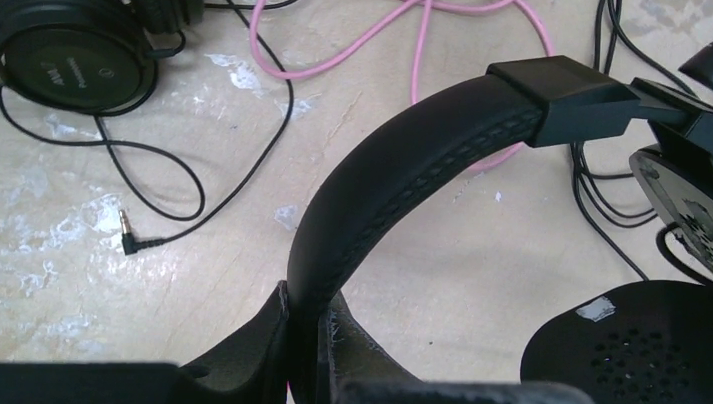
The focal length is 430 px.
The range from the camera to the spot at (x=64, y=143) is 25.1 cm.
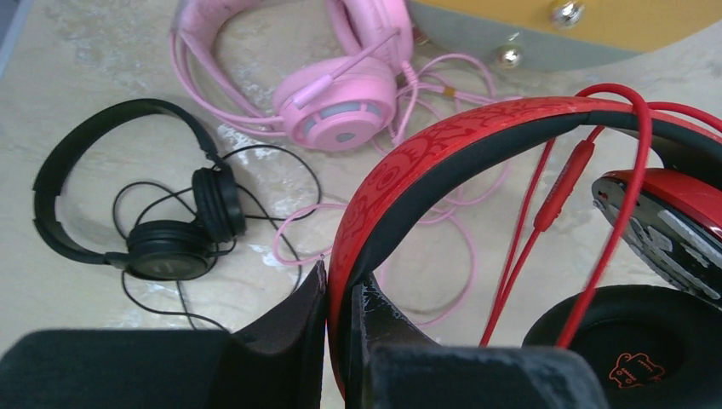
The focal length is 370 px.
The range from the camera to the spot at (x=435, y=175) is 10.5 cm.
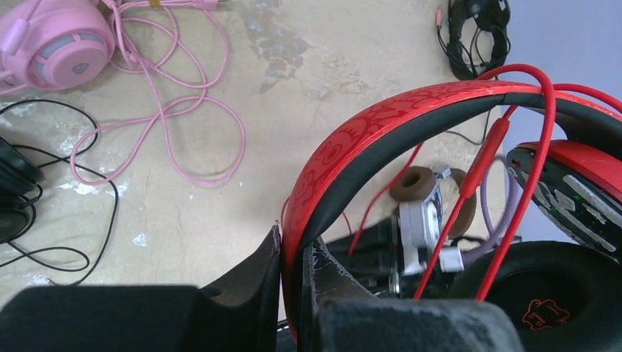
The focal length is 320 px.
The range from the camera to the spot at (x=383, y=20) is 57.0 cm.
